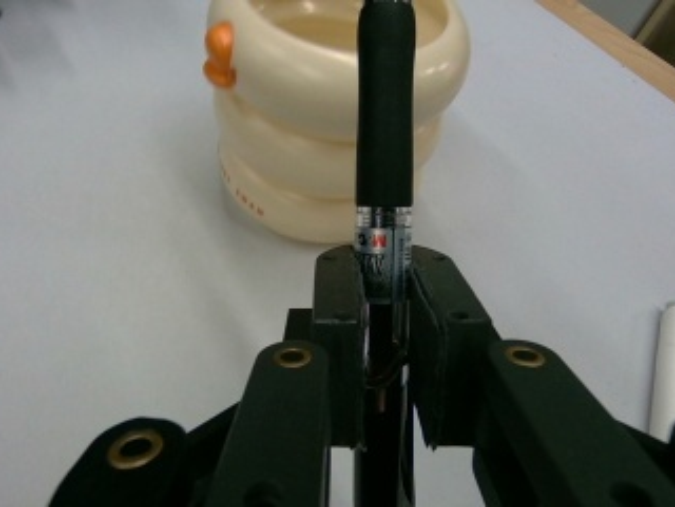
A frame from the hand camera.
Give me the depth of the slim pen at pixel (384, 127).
I'd estimate 3.0in.
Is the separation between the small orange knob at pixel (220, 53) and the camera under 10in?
yes
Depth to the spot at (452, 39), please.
The depth is 6.5in.
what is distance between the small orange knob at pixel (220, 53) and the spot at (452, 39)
Around 3.3in, point to point.
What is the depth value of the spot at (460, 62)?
6.6in.
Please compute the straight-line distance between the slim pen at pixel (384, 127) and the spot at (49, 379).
Close to 6.5in.
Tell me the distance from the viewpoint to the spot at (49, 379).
About 6.7in.
